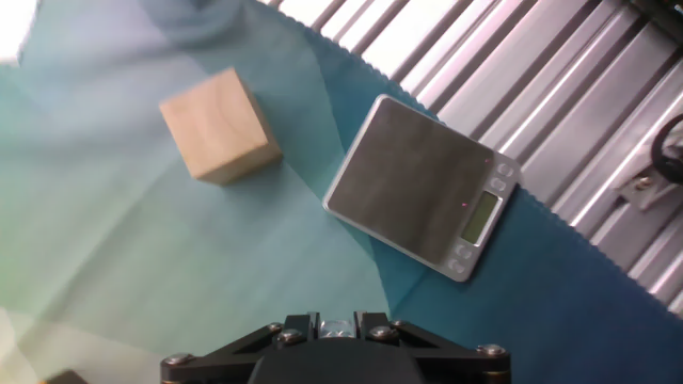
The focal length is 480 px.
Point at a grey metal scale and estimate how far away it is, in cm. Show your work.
Pixel: (424, 187)
Edge pixels: (350, 149), (494, 226)
Size in pixels = √((494 - 350)² + (226 - 149)²) = 163 px
Actual size ≈ 12.6 cm
Distance from the camera = focal length × actual size / size in pixels = 480 × 12.6 / 163 = 37.1 cm
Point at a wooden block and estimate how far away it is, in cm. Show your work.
Pixel: (219, 126)
Edge pixels: (198, 84), (242, 176)
Size in pixels = √((242 - 198)² + (176 - 84)²) = 102 px
Actual size ≈ 7.7 cm
Distance from the camera = focal length × actual size / size in pixels = 480 × 7.7 / 102 = 36.2 cm
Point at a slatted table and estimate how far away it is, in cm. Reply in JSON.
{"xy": [555, 86], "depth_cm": 39.4}
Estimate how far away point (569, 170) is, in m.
0.388
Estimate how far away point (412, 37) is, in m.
0.401
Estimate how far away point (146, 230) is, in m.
0.392
